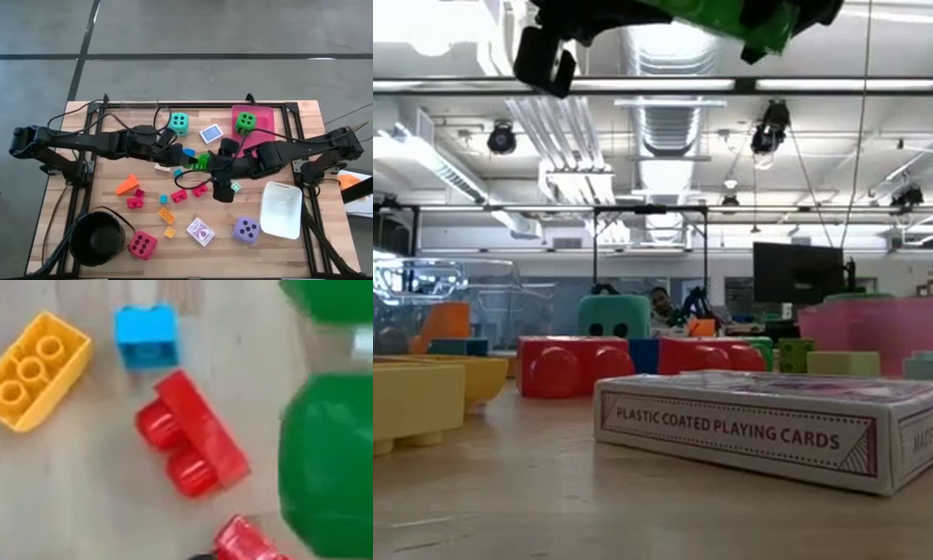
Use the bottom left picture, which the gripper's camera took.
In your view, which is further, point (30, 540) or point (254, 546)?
point (30, 540)

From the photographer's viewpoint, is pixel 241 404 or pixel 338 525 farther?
pixel 241 404

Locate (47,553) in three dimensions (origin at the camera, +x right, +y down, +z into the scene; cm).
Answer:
(-7.2, 7.2, 34.4)

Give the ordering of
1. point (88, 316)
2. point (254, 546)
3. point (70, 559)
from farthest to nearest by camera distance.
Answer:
point (88, 316) > point (70, 559) > point (254, 546)

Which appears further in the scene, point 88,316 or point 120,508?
point 88,316

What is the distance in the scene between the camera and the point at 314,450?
2.81 inches

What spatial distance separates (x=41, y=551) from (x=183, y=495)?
80 millimetres

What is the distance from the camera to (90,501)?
0.352 meters

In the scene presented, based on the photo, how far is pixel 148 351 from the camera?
365mm

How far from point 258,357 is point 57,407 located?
0.119 metres

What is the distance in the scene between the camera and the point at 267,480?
35.0 cm

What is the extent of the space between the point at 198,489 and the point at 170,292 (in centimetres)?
13.4

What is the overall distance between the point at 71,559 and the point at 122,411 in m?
0.087

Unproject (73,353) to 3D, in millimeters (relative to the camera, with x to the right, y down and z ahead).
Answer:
(-60, -36, 372)

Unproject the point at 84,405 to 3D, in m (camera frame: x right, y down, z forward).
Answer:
(-0.055, -0.007, 0.373)

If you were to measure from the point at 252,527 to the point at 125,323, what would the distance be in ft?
0.432

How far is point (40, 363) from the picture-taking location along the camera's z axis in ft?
1.179

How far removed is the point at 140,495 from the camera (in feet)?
1.154

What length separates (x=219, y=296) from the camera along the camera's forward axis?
395mm

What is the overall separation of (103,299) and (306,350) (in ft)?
0.413

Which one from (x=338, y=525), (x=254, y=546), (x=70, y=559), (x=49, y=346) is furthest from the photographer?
(x=49, y=346)

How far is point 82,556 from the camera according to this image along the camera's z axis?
1.120 feet

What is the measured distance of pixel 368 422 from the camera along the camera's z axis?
0.225 feet
